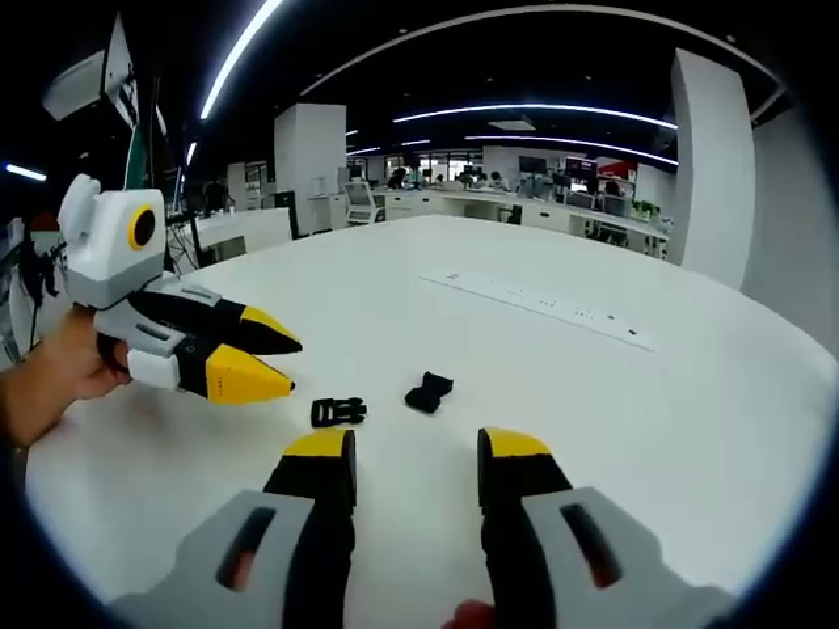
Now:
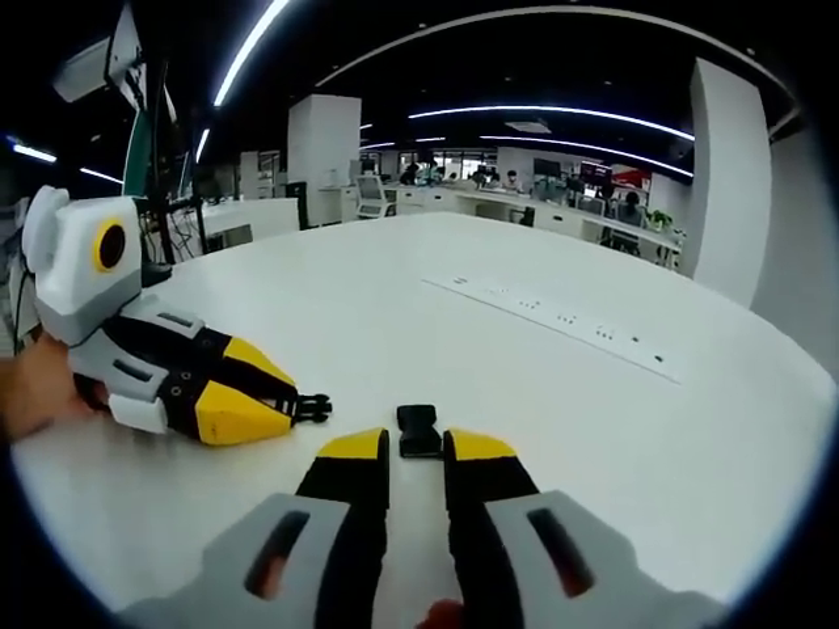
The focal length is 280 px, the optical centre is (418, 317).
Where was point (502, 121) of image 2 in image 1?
[486, 121]
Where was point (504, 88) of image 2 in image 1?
[487, 88]
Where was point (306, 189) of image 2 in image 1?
[294, 198]
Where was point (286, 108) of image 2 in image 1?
[272, 118]
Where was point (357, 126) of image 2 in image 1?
[342, 133]
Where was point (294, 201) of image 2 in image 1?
[285, 210]
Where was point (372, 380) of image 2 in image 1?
[387, 360]
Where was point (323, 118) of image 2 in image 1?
[308, 127]
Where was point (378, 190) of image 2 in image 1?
[366, 196]
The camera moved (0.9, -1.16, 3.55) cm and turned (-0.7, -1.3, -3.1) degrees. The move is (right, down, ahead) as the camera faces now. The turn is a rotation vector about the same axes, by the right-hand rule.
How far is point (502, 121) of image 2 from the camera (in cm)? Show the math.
In image 1: (486, 121)
Lens distortion: too large to triangulate
Estimated depth ≈ 411.4 cm
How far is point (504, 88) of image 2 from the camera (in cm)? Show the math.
In image 1: (487, 88)
Lens distortion: too large to triangulate
Estimated depth ≈ 313.9 cm
